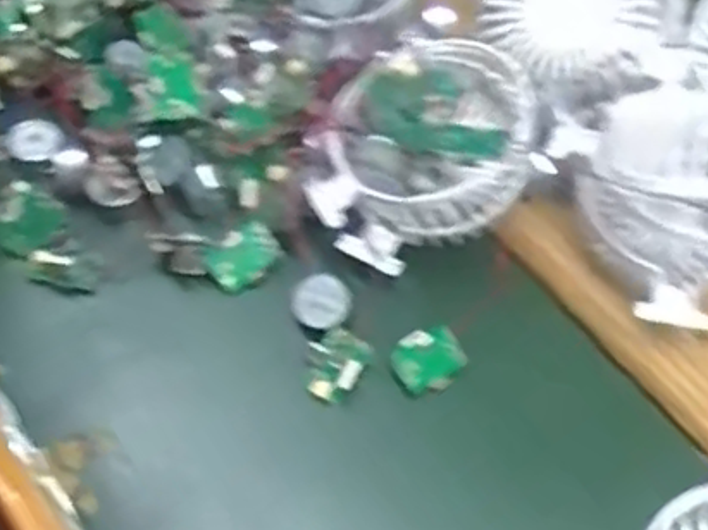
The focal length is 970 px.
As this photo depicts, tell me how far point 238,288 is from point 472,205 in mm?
111

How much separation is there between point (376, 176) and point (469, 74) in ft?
0.232

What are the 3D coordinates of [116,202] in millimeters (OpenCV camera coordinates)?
(-108, -29, 438)

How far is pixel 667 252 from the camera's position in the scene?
0.422 metres

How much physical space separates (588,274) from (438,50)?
124mm

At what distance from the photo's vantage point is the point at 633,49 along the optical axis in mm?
463

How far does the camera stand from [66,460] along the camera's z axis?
39.1 cm

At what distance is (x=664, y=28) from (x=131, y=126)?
262 mm

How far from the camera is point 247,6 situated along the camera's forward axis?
1.516 ft

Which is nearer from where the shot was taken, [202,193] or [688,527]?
[688,527]

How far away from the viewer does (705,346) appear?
0.437m

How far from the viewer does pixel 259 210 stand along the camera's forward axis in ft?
1.429

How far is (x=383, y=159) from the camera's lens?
1.434 ft

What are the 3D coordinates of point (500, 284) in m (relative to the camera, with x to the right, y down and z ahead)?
(0.065, 0.009, 0.433)

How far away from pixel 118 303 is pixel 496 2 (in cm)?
23.0

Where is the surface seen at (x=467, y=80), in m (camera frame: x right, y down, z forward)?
(0.054, -0.087, 0.459)

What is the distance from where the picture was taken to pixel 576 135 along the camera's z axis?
43.9 centimetres

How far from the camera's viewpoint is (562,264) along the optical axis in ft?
1.472

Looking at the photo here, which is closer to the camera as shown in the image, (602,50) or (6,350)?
(6,350)

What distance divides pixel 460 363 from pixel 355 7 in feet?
0.583

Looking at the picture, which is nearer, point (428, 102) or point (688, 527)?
point (688, 527)
